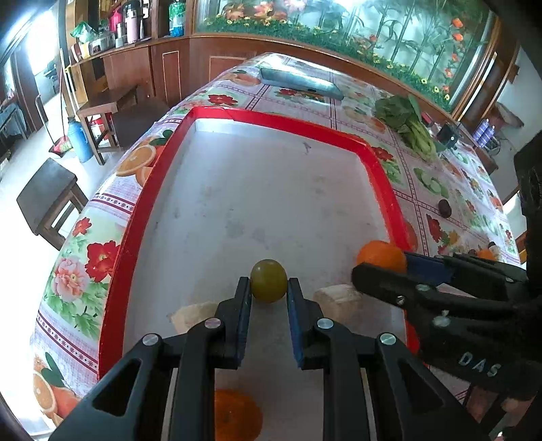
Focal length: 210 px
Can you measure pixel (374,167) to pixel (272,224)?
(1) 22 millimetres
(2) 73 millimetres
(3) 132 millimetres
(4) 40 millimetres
(3) 132 millimetres
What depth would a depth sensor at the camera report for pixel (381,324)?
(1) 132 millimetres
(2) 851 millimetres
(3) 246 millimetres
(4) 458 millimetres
(1) 132 millimetres
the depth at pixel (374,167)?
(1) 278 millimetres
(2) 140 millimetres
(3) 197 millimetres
(3) 197 millimetres
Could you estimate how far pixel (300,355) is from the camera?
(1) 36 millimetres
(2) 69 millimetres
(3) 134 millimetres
(2) 69 millimetres
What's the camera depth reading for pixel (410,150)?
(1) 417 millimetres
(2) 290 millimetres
(2) 290 millimetres
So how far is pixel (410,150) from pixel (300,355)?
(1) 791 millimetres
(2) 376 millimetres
(2) 376 millimetres
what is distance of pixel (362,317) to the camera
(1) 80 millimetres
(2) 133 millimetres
(2) 133 millimetres
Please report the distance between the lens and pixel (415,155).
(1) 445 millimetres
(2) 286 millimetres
(2) 286 millimetres
